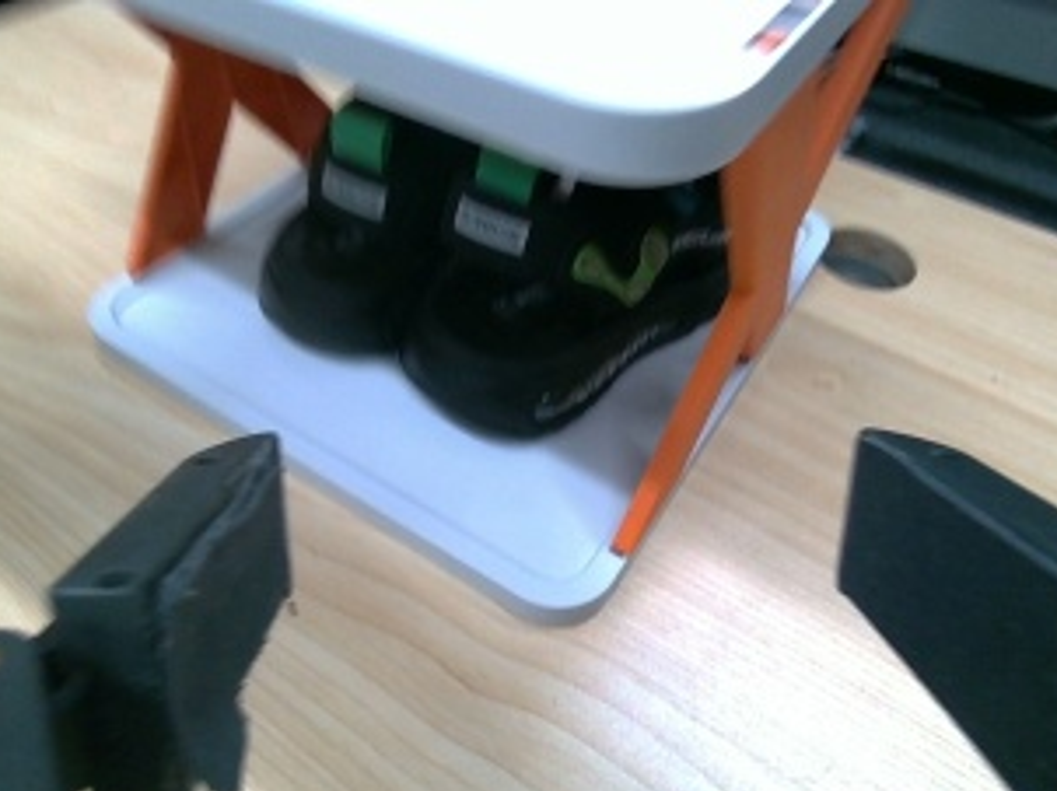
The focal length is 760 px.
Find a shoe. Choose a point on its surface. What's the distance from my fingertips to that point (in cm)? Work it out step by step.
Where the fingertips would meet: pixel (559, 463), depth ≈ 11.2 cm
Shoe: pixel (355, 253), depth ≈ 28.9 cm
Ahead = object depth - fingertip depth = 28.9 - 11.2 = 17.7 cm
Right of the fingertips ≈ -6.3 cm
Down from the fingertips ≈ -6.9 cm
Straight-line distance = √(ahead² + right² + down²) = √(17.7² + (-6.3)² + (-6.9)²) = 20.0 cm
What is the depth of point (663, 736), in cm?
21.8
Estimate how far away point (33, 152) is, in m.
0.385
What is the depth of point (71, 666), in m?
0.062
